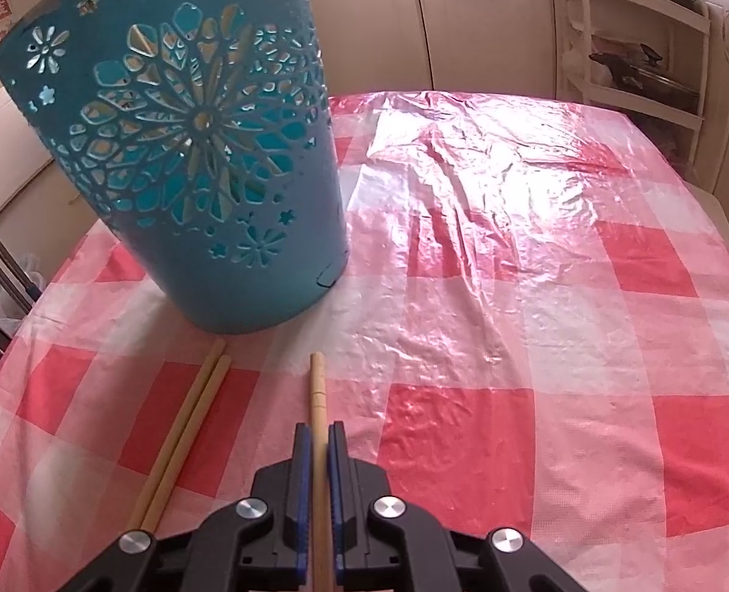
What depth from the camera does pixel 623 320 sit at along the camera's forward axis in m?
0.133

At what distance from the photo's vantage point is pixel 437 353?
0.137m

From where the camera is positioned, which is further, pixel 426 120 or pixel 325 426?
pixel 426 120

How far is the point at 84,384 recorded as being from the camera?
14.9cm

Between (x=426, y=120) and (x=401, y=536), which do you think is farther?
(x=426, y=120)

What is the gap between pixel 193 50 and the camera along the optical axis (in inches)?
3.03

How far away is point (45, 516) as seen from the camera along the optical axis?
9.8cm

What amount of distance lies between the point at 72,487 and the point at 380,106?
36.1 centimetres

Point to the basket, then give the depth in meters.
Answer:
[200, 151], 0.098 meters

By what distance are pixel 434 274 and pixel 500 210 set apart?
0.063 m

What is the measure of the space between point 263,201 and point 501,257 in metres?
0.108

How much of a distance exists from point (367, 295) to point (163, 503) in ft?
0.386

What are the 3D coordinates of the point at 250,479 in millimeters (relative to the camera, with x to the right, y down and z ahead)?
(-38, 61, 110)

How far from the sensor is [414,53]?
2.991 ft

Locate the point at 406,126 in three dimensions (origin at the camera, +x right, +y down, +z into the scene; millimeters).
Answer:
(36, -137, 279)

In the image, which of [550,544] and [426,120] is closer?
[550,544]

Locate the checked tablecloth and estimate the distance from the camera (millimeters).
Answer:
(535, 364), 127 millimeters

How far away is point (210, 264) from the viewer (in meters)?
0.127

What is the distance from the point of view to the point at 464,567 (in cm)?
6.0
